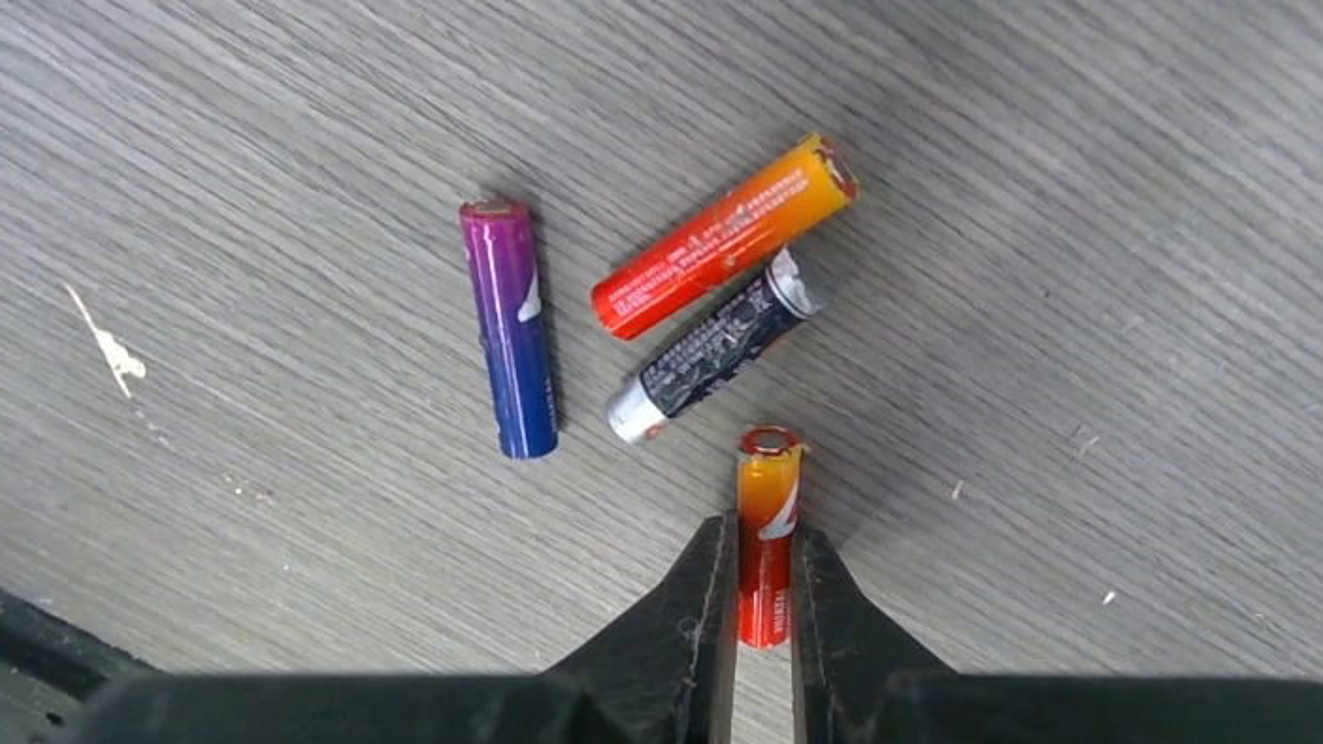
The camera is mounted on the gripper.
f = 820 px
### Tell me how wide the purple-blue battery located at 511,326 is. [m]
0.010 m

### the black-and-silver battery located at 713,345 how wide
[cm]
1.1 cm

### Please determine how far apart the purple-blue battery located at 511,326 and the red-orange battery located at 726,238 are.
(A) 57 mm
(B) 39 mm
(B) 39 mm

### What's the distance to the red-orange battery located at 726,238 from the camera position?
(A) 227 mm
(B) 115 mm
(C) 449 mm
(B) 115 mm

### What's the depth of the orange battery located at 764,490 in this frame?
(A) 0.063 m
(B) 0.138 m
(B) 0.138 m

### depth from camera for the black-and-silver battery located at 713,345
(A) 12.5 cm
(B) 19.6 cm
(A) 12.5 cm

